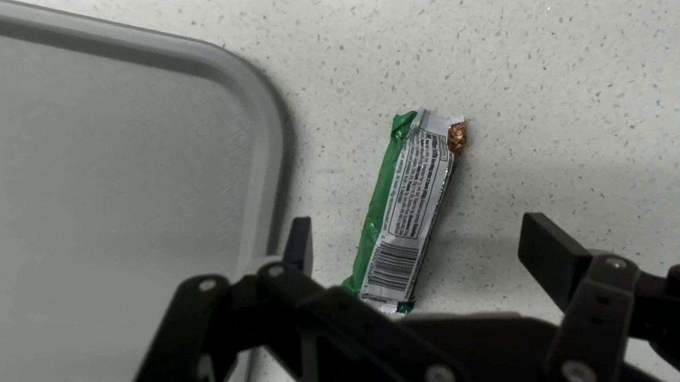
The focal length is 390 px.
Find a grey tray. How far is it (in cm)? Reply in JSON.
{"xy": [142, 133], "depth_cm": 24.0}
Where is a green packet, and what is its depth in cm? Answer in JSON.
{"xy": [418, 159], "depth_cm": 22.3}
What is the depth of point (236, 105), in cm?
23.6
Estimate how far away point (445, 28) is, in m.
0.23
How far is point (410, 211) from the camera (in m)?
0.23
